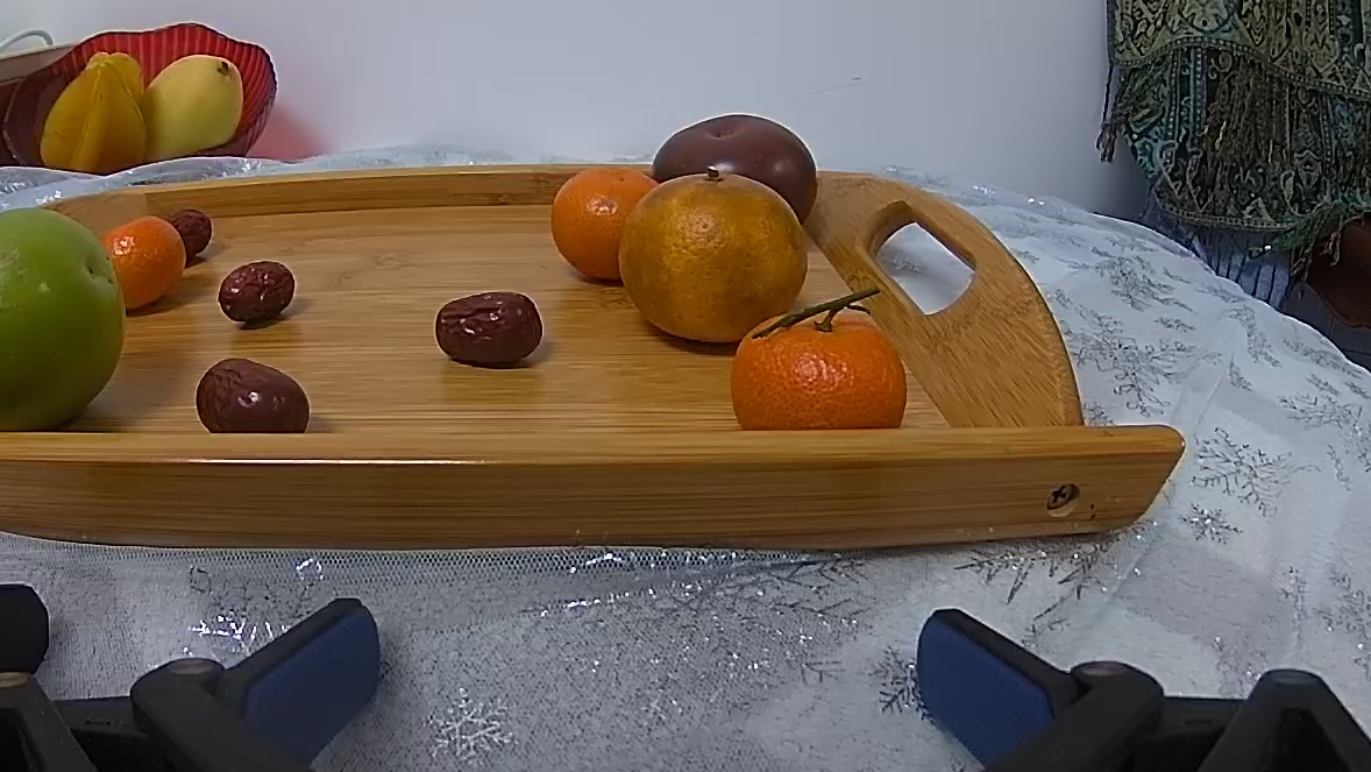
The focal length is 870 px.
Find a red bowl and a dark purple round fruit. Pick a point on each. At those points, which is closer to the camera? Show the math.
Red bowl: pixel (160, 45), depth ≈ 59.0 cm
Dark purple round fruit: pixel (761, 150), depth ≈ 30.6 cm
Compare the depths: 30.6 < 59.0
Closer: dark purple round fruit
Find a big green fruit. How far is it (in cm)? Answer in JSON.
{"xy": [23, 307], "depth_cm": 16.1}
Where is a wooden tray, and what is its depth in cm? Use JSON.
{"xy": [612, 439], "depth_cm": 16.0}
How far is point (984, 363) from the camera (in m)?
0.210
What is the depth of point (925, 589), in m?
0.167
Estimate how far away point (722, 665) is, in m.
0.150
